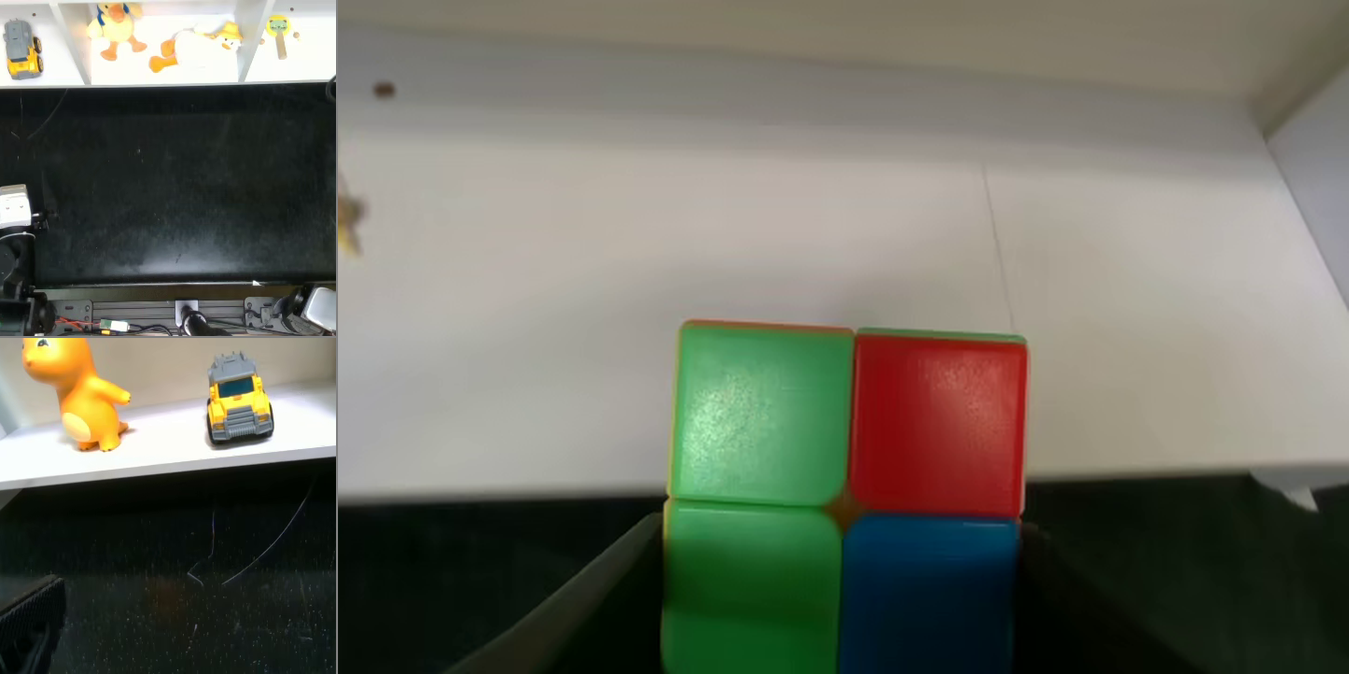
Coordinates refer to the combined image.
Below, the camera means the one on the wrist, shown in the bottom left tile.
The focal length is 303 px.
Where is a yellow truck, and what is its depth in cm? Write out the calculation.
Location: (239, 399)
Edge pixels: (208, 400), (265, 393)
Apparent size = sqrt((265 - 208)**2 + (400 - 393)**2) = 57 px
True size ~ 5.3 cm
Depth = focal length * true size / apparent size = 303 * 5.3 / 57 = 28.2 cm
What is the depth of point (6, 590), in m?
0.34
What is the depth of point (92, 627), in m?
0.27
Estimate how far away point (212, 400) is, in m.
0.29
